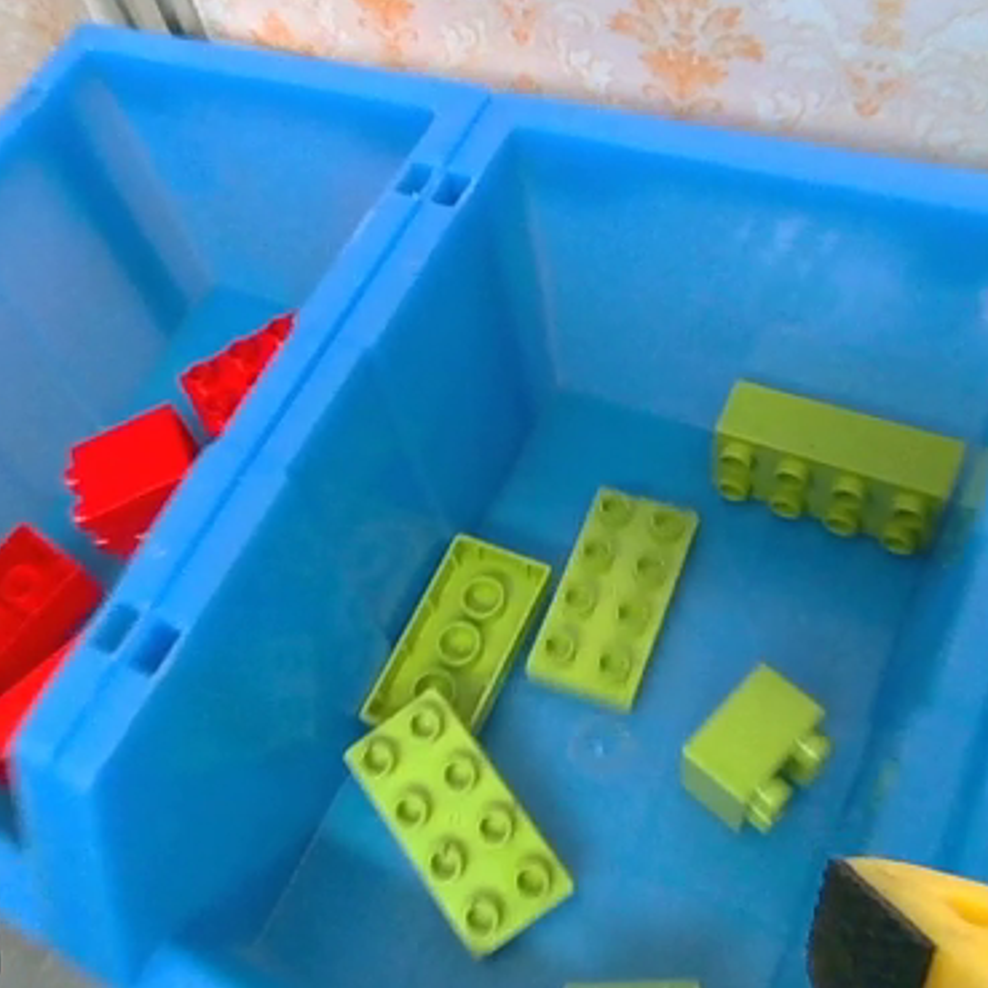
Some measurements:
**Question:** To guide a person at the camera from the yellow-green lego at 858,469 to the yellow-green plastic brick at 459,823, do I say go left or right?
1) right 2) left
**Answer:** 2

**Question:** To move the red lego at 25,601 toward the frame edge it is already nearest, should the wrist yaw right or left?
1) right 2) left
**Answer:** 1

**Question:** In the image, which direction should the yellow-green plastic brick at 459,823 be nudged to increase its distance from the yellow-green lego at 858,469, left or right?
1) left 2) right
**Answer:** 1

